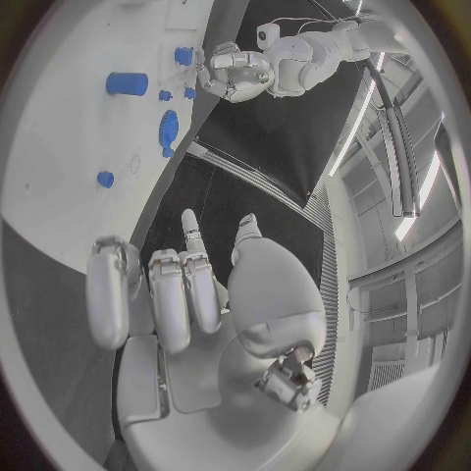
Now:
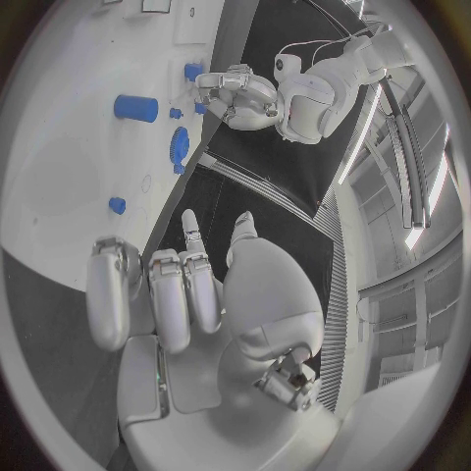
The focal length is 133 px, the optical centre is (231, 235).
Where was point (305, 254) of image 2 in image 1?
[296, 244]
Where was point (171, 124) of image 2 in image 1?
[160, 105]
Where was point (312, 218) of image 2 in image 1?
[302, 208]
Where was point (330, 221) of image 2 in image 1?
[320, 212]
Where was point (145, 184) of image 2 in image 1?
[134, 164]
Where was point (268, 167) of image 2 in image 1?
[259, 157]
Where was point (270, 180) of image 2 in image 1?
[261, 170]
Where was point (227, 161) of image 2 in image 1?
[217, 151]
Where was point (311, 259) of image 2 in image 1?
[302, 248]
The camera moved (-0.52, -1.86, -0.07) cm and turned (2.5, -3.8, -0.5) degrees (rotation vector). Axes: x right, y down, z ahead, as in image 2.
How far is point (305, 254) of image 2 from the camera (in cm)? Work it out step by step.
Same point in image 1: (296, 244)
Lens distortion: too large to triangulate
Estimated depth ≈ 96.3 cm
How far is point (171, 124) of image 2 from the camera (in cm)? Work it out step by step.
Same point in image 1: (160, 105)
Lens distortion: too large to triangulate
Estimated depth ≈ 18.4 cm
